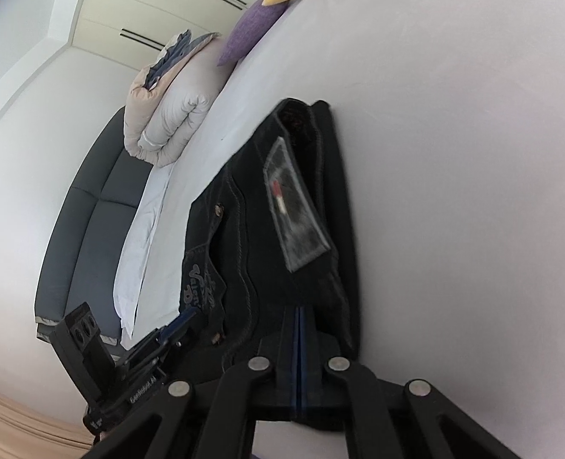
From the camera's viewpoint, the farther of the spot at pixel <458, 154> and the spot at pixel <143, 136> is the spot at pixel <143, 136>.
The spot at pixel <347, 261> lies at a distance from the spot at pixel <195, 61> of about 136 cm.
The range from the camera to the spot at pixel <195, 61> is 107 cm.
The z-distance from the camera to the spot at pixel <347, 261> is 14 cm.
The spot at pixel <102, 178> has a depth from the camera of 168 cm.
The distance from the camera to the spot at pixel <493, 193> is 9 cm.
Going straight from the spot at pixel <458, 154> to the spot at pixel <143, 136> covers 145 cm.
